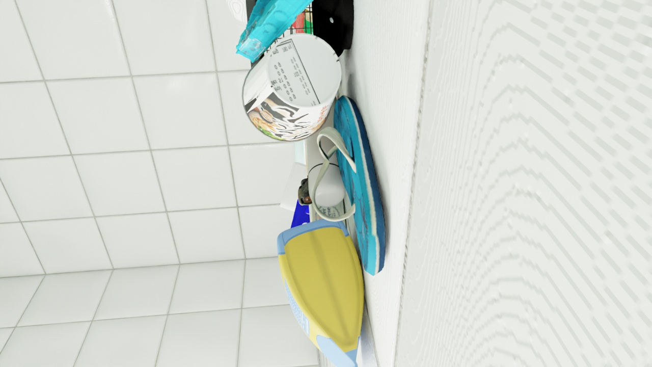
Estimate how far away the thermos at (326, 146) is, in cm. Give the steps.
Edge pixels: (330, 108), (329, 207)
Actual span across the view ≈ 14.9 cm
Span in the image = √((330 − 329)² + (207 − 108)²) = 99 px
Focal length ≈ 470 px
Distance = focal length × actual span ÷ span in the image = 470 × 14.9 ÷ 99 = 70.7 cm
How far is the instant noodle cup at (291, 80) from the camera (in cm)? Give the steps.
Edge pixels: (293, 33), (292, 141)
Actual span across the view ≈ 13.3 cm
Span in the image = √((293 − 292)² + (141 − 33)²) = 108 px
Distance = focal length × actual span ÷ span in the image = 470 × 13.3 ÷ 108 = 57.9 cm
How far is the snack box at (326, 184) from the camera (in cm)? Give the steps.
Edge pixels: (325, 138), (333, 218)
Actual span across the view ≈ 14.5 cm
Span in the image = √((333 − 325)² + (218 − 138)²) = 80 px
Distance = focal length × actual span ÷ span in the image = 470 × 14.5 ÷ 80 = 85.2 cm
